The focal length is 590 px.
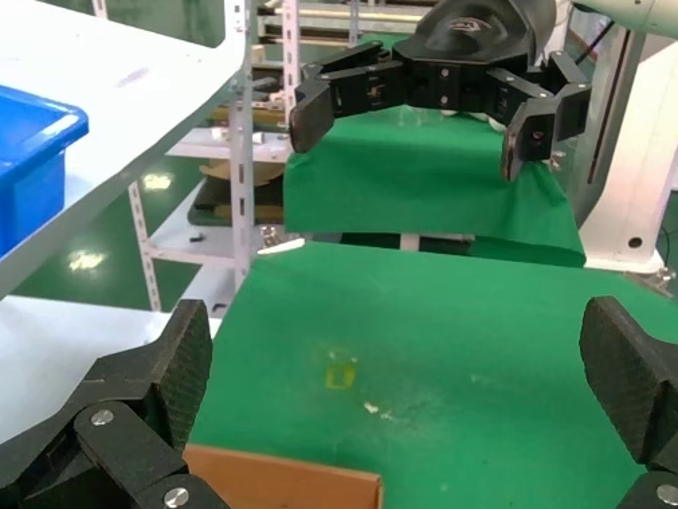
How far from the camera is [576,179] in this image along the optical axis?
247.4 cm

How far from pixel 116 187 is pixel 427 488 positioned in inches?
15.71

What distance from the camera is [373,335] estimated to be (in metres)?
0.774

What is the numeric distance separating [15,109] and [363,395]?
45.9 cm

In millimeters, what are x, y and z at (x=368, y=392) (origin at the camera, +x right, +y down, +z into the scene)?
(35, 163, 680)

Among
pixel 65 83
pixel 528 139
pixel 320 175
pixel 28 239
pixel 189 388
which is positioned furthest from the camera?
pixel 320 175

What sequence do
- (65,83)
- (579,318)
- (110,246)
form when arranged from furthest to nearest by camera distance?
(110,246)
(579,318)
(65,83)

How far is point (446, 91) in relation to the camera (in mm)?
348

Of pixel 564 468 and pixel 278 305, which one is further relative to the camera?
pixel 278 305

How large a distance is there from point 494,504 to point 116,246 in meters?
2.410

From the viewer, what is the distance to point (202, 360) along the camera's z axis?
144mm

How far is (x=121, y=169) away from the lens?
462mm

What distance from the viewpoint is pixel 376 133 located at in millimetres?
1549

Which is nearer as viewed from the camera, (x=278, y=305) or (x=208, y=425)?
(x=208, y=425)

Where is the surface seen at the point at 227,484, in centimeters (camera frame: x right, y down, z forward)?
(-10.5, 21.8, 54.6)

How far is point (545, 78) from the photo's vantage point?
32.8 centimetres

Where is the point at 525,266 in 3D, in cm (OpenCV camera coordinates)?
(30.2, 2.0, 93.8)

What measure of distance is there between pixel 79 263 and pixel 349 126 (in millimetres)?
1527

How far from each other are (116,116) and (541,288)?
2.114 feet

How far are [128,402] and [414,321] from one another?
710 mm

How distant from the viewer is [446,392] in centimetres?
68.4

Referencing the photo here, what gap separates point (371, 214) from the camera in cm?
164.8

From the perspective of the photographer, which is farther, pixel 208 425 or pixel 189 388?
pixel 208 425
